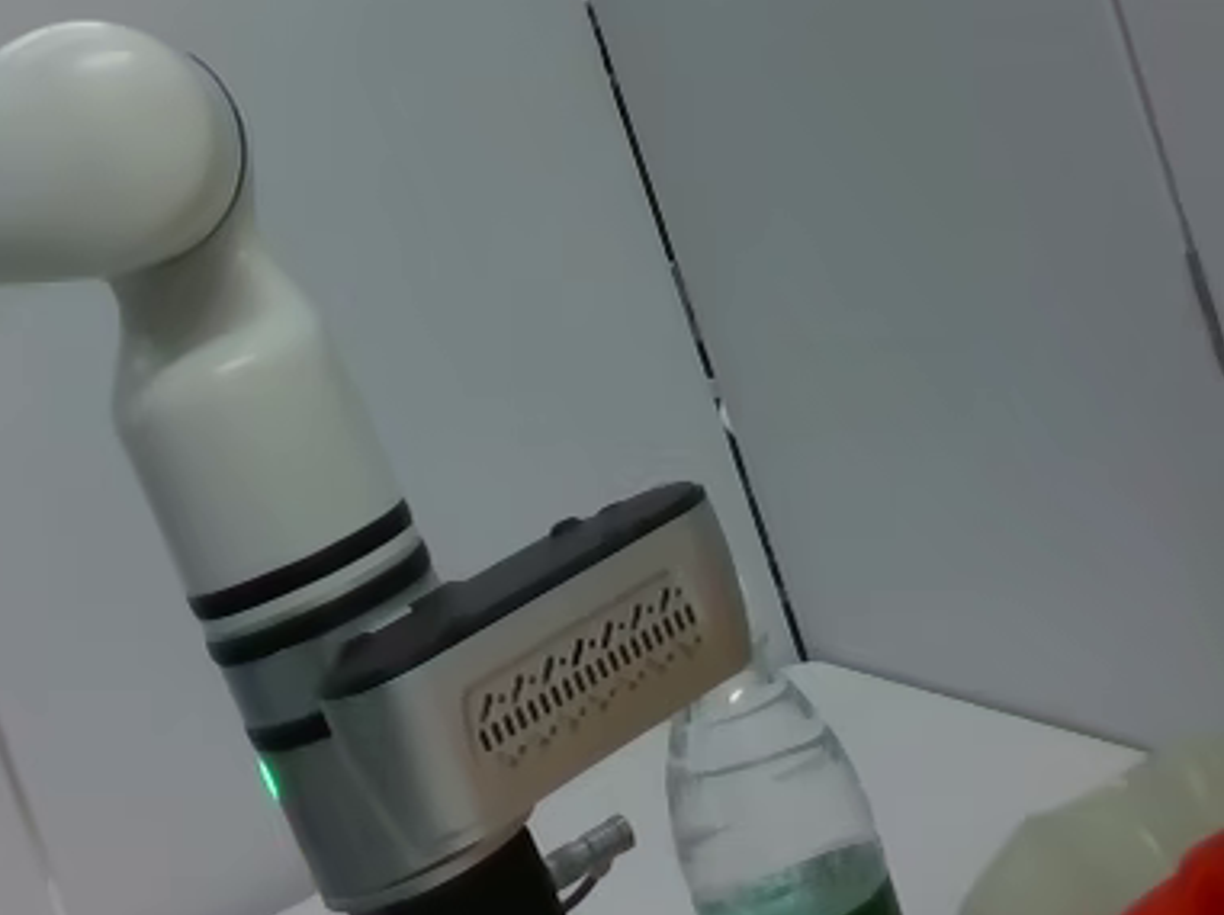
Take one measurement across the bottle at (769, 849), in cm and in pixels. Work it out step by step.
True size ≈ 6.0 cm
Edges: (682, 876), (873, 819)
Size in the image = √((873 − 682)² + (876 − 819)²) = 199 px
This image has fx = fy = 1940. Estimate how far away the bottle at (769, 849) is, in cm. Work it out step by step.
Depth = focal length × true size / size in the image = 1940 × 6.0 / 199 = 58.5 cm
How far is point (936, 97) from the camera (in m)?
0.798
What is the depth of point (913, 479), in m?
0.913
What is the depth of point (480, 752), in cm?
44.5
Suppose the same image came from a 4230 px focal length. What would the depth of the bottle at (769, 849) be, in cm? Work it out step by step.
Depth = focal length × true size / size in the image = 4230 × 6.0 / 199 = 127.5 cm
